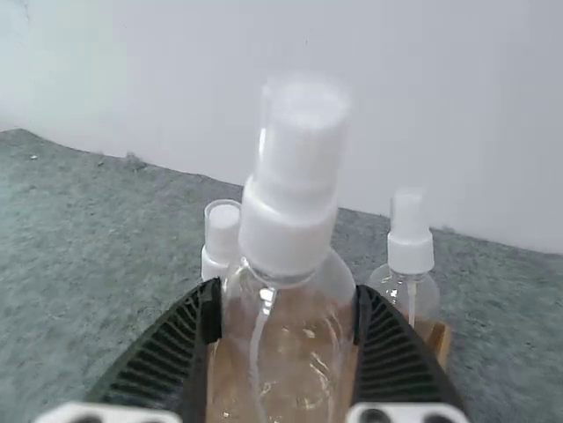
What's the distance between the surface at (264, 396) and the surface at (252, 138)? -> 36.2 centimeters
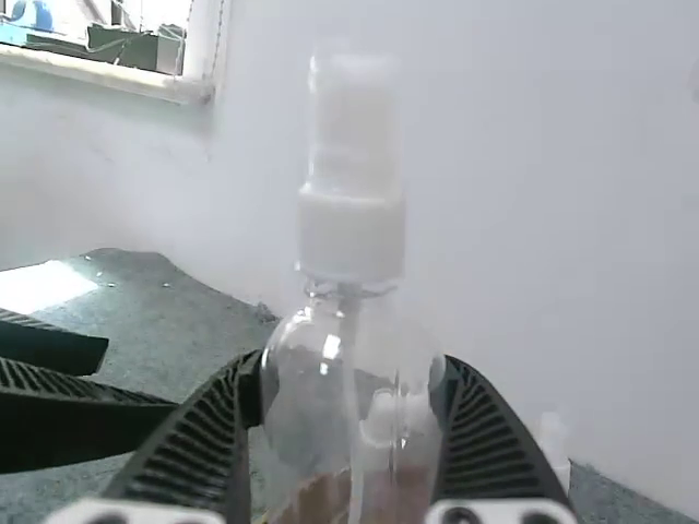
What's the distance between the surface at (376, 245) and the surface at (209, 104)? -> 60.5 centimeters
